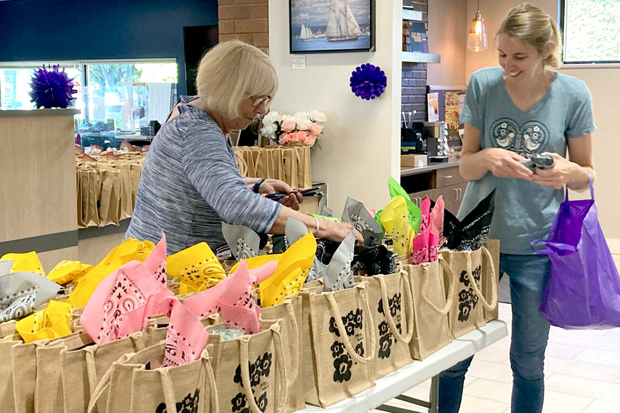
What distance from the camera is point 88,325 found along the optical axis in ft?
4.47

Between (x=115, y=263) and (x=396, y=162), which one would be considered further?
(x=396, y=162)

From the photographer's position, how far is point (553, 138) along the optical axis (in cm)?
254

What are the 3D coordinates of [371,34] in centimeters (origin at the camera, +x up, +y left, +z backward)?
(130, -46, -563)

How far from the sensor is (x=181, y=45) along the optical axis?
32.1 feet

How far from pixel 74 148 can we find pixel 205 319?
113 inches

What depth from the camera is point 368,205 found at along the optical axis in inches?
228

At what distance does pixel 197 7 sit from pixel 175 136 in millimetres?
7757

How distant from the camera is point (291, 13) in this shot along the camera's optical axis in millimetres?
5926

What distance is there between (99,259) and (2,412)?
10.3 ft

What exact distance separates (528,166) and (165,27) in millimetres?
8195

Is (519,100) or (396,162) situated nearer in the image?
(519,100)

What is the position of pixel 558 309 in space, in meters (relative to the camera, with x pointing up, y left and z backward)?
(-0.34, -0.82, -2.46)

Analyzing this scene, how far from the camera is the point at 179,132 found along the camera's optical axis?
2219 millimetres

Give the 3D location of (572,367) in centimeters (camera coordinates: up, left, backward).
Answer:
(-91, -149, -426)

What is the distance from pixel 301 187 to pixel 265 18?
1.45m

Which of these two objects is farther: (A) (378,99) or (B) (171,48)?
(B) (171,48)

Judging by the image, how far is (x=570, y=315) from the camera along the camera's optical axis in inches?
95.9

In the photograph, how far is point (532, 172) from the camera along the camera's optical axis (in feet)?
7.98

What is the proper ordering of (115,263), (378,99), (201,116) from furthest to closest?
(378,99), (201,116), (115,263)

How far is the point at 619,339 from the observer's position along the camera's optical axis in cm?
482

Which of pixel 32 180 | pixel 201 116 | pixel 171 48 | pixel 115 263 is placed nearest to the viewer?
pixel 115 263

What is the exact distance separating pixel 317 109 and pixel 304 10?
30.5 inches
